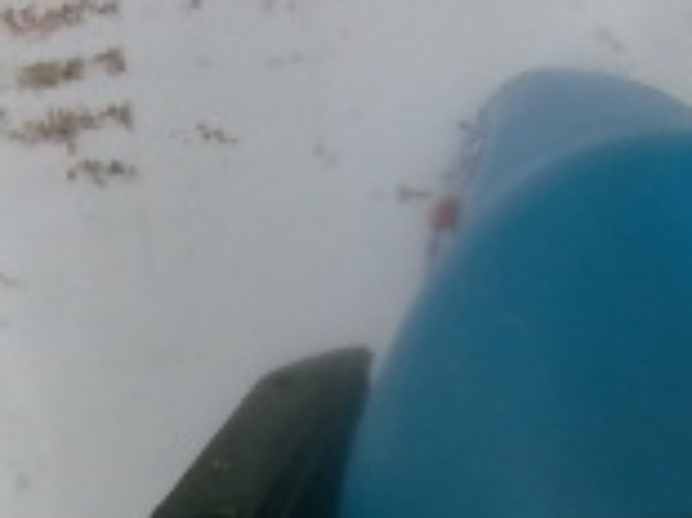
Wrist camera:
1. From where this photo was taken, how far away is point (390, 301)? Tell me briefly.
Around 20.4 centimetres.
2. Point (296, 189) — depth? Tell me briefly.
Looks like 20.1 centimetres.
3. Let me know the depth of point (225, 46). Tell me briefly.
I'd estimate 19.7 centimetres.
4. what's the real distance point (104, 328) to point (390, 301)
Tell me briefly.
Straight line: 5.8 centimetres.
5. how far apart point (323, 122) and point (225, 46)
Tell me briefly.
It's about 2.3 centimetres.
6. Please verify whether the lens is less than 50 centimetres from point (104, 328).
Yep
